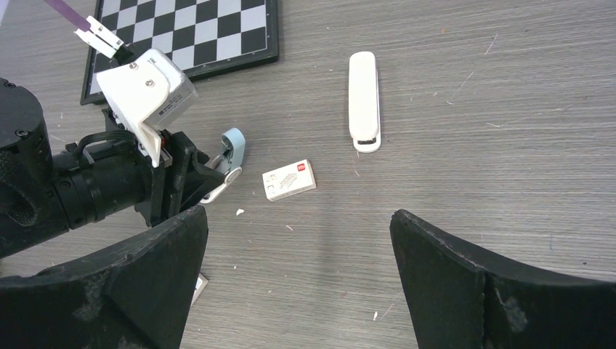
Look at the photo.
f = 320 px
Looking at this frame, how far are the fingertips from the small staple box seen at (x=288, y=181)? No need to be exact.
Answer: Approximately 19 cm.
